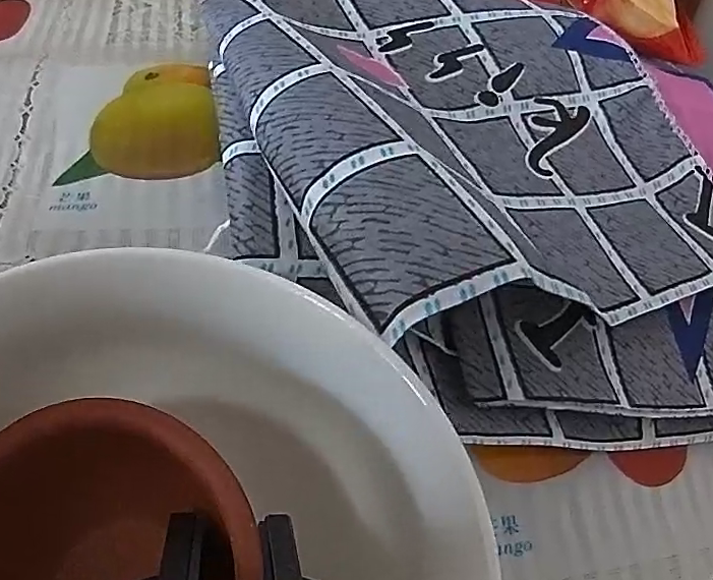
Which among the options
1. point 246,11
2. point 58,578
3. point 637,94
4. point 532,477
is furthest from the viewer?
point 637,94

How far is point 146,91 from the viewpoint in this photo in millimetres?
230

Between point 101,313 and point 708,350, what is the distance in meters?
0.181

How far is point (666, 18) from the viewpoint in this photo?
0.866 ft

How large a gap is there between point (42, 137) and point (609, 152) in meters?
0.213

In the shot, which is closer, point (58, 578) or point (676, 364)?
point (58, 578)

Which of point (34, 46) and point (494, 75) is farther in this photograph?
point (34, 46)

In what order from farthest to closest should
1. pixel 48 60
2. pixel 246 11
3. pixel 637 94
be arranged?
pixel 48 60 → pixel 637 94 → pixel 246 11

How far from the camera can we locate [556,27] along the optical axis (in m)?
0.228

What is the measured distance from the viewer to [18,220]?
0.187 meters

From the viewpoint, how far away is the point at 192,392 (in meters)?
0.120

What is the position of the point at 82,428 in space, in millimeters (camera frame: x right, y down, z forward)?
(-51, 26, 107)

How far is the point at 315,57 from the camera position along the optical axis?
0.173m

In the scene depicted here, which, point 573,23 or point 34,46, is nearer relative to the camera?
point 573,23

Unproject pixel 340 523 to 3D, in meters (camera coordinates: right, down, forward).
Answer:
(-0.002, 0.043, 0.111)

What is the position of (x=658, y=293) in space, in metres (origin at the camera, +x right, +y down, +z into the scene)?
(0.093, -0.002, 0.177)

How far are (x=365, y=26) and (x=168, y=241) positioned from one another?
0.108m

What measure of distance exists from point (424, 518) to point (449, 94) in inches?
6.06

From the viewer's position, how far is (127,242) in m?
0.189

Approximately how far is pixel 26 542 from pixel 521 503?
0.408 ft

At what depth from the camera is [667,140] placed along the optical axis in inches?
8.68

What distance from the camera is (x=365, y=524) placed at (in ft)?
0.355

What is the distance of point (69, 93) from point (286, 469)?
0.632ft
